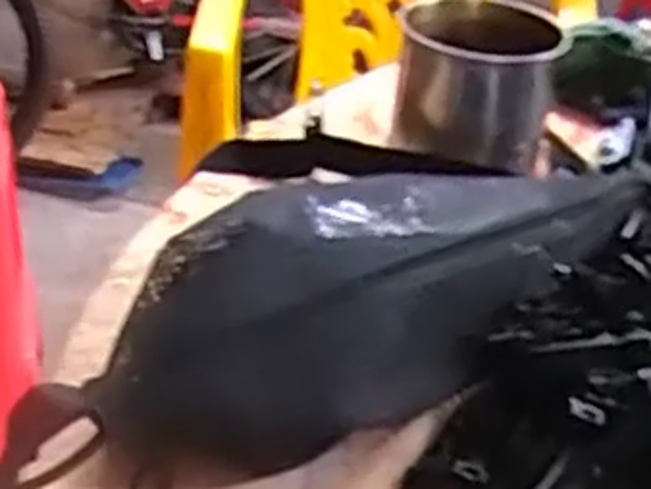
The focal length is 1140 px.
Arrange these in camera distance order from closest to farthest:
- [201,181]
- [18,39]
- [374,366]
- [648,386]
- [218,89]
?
1. [648,386]
2. [374,366]
3. [201,181]
4. [218,89]
5. [18,39]

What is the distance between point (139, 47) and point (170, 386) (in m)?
1.836

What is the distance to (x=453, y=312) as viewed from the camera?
1.569 ft

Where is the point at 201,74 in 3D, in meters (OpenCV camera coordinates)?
(-0.147, -0.201, 1.351)

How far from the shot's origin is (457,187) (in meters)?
0.566

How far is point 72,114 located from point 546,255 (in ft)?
5.777

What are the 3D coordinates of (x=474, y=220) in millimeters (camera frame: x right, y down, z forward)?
(68, -11, 523)

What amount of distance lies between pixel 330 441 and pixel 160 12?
1.795 metres

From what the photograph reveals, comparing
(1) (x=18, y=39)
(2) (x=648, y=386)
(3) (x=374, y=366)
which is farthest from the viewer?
(1) (x=18, y=39)

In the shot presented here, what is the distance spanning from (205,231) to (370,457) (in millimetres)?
125

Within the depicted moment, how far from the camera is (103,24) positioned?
7.019 ft

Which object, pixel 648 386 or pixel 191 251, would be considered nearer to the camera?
pixel 648 386

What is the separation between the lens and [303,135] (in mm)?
663

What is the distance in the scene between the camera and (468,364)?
0.485 metres

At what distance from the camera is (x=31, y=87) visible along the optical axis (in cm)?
207.9

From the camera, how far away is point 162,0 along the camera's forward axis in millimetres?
2139

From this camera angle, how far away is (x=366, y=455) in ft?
1.499

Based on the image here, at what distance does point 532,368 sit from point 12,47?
5.680 ft

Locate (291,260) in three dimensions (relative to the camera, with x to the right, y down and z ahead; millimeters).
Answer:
(-14, 7, 460)

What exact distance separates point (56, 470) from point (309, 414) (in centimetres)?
9.9

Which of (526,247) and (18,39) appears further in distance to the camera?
(18,39)

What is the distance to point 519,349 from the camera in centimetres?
47.8

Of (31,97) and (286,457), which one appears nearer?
(286,457)
